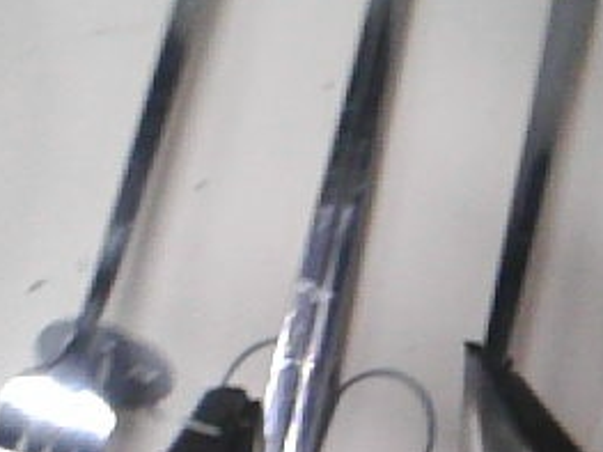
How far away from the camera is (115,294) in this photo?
0.829ft

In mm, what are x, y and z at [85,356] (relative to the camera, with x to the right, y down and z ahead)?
(-47, 29, 253)

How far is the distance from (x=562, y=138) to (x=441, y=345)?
5.1 cm

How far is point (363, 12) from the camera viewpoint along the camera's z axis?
247 mm

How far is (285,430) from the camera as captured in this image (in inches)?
9.65

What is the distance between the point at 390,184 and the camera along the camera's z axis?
24.5cm

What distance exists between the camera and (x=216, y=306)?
250mm

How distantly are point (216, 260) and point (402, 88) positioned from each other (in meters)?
0.056

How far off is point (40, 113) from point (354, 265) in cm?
7.9

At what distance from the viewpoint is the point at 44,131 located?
10.08 inches

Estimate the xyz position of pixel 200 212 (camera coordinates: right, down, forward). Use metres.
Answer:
(-0.022, -0.003, 0.251)

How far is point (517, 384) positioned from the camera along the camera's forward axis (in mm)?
115

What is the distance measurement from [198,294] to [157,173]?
0.093 ft

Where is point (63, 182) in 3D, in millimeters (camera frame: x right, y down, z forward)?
(-53, -10, 255)

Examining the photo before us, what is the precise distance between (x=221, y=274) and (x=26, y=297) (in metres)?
0.044

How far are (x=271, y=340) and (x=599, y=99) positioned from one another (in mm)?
88

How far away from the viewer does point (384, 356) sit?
0.244 m

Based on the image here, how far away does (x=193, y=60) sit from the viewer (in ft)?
0.826
